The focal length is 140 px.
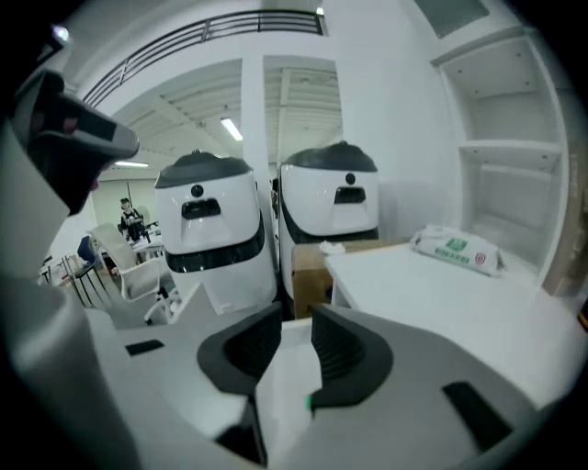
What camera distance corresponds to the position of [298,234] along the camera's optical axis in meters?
0.680

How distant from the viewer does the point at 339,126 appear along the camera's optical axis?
3.312 m

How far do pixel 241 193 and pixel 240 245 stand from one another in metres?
0.249

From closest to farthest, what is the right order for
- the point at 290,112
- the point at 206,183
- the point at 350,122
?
the point at 206,183, the point at 350,122, the point at 290,112

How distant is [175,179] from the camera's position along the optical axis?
1.495 ft

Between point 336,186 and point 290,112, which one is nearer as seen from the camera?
point 336,186

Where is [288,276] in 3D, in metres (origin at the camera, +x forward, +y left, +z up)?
(0.822, 0.054, -0.258)

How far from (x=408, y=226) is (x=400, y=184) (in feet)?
0.828

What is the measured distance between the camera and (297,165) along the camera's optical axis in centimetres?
61.8

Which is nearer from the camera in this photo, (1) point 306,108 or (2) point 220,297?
(2) point 220,297

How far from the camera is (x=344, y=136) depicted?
120.4cm

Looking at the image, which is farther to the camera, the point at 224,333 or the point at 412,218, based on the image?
the point at 412,218

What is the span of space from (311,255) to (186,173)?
61.4 centimetres

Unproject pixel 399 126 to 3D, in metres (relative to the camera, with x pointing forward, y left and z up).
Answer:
(0.579, -0.602, 0.639)

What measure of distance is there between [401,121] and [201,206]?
1.147 m

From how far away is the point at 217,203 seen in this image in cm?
55.0

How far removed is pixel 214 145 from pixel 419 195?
5.279 metres

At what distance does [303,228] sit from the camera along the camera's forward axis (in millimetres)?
654

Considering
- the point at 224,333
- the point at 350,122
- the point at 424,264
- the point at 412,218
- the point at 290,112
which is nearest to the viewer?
the point at 224,333

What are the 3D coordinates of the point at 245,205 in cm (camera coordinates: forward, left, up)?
(63.1, 24.4, 14.0)

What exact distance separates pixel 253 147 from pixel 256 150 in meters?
0.046

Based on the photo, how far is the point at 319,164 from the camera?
1.881 ft

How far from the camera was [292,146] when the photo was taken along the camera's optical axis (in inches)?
188.66
